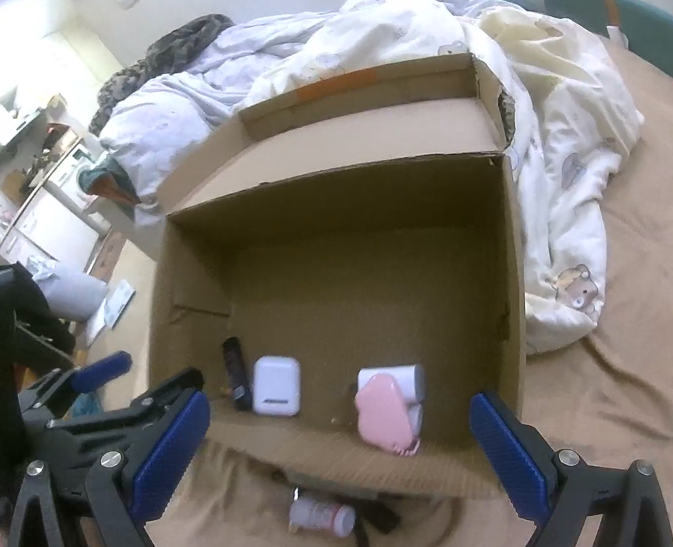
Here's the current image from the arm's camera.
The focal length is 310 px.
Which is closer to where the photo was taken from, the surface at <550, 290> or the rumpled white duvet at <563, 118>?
surface at <550, 290>
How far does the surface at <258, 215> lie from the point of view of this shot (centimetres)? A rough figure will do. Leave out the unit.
25
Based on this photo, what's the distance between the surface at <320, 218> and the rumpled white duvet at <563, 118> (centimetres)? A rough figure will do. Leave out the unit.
29
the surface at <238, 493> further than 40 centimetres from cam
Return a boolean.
false
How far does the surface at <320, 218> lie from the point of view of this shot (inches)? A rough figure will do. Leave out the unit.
10
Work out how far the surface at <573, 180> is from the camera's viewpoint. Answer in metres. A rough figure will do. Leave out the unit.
0.24
